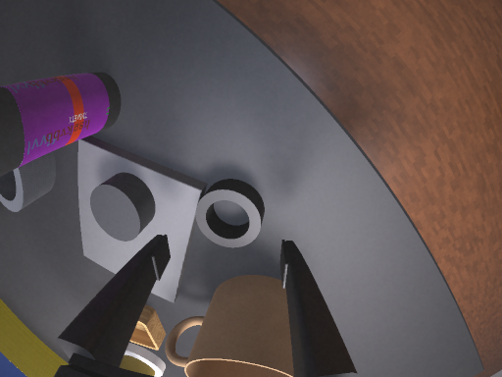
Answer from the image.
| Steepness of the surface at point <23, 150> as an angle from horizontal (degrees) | 89 |
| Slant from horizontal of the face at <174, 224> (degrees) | 0 |
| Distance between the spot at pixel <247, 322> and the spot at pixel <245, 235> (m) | 0.07 |
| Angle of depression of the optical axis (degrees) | 63 |
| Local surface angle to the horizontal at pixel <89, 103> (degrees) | 90 |
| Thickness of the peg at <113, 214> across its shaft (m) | 0.05 |
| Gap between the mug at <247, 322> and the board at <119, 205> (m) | 0.02 |
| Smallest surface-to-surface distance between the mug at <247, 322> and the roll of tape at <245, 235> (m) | 0.05 |
